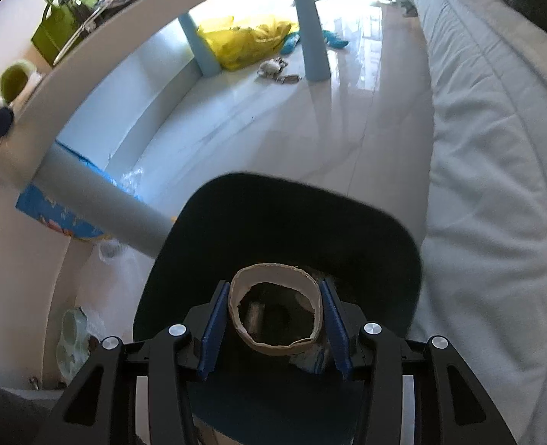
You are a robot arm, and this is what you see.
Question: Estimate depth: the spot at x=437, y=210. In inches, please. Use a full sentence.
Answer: The spot at x=437, y=210 has a depth from the camera of 7.9 inches.

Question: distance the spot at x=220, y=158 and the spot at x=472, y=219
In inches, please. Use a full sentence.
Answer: The distance of the spot at x=220, y=158 from the spot at x=472, y=219 is about 23.2 inches.

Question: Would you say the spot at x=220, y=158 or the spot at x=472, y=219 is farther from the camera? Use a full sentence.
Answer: Out of the spot at x=220, y=158 and the spot at x=472, y=219, the one further from the camera is the spot at x=220, y=158.

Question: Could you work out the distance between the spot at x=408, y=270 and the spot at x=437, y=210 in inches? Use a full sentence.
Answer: The vector from the spot at x=408, y=270 to the spot at x=437, y=210 has a length of 3.7 inches.

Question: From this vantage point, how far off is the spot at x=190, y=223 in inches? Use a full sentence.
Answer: The spot at x=190, y=223 sits 8.8 inches from the camera.

